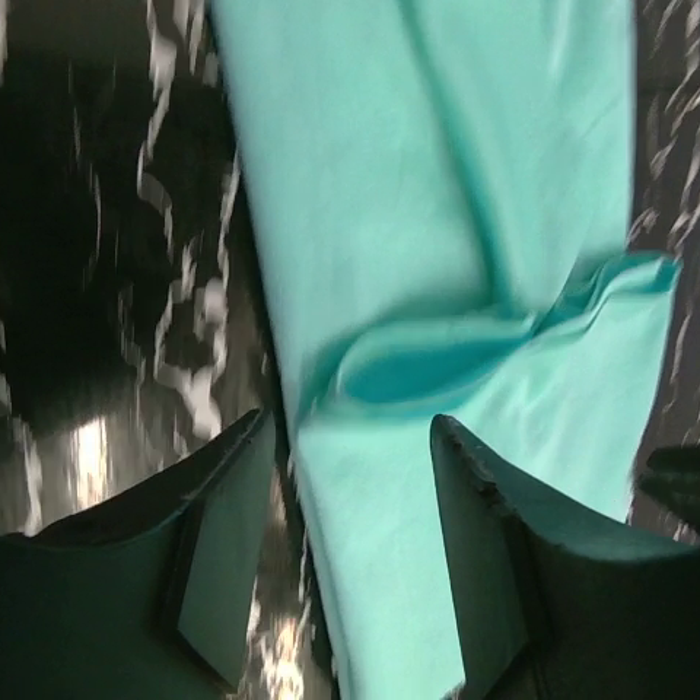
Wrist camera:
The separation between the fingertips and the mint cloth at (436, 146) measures 12 centimeters.
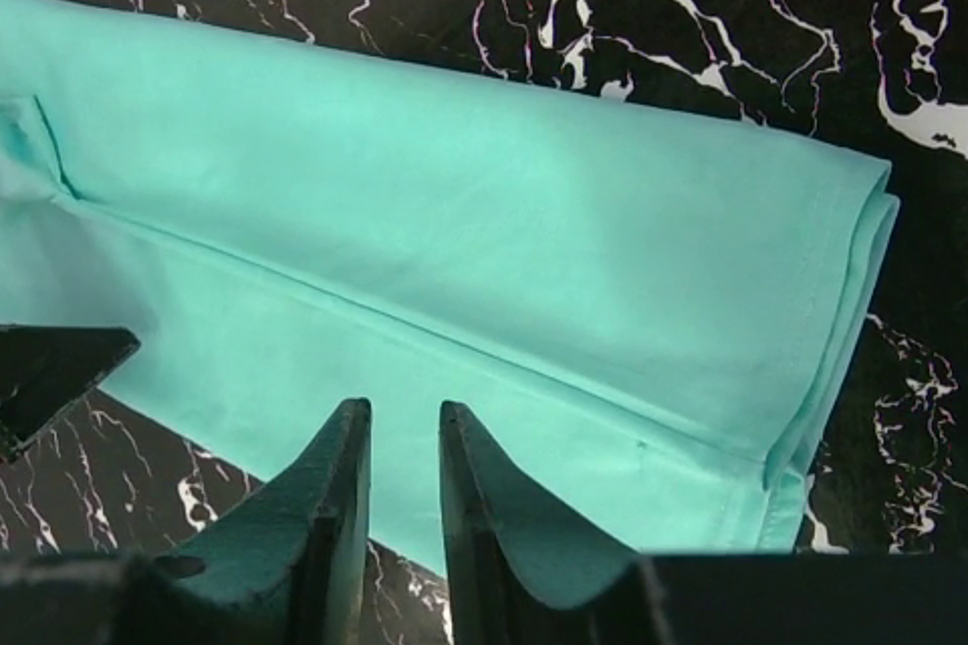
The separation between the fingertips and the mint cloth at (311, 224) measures 22 centimeters.
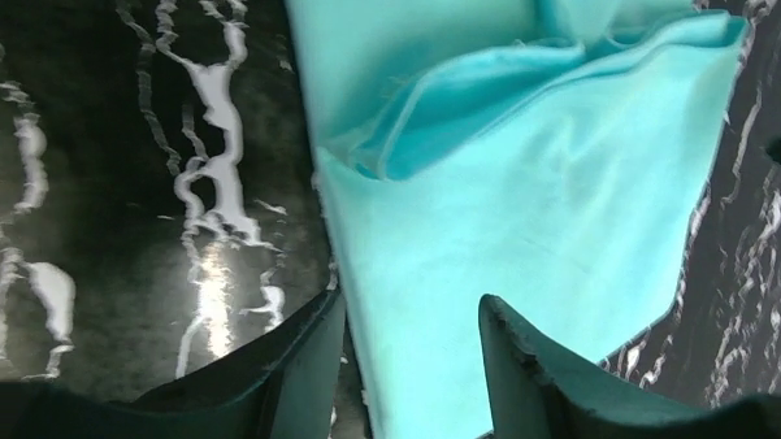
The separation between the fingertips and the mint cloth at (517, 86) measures 10 centimeters.
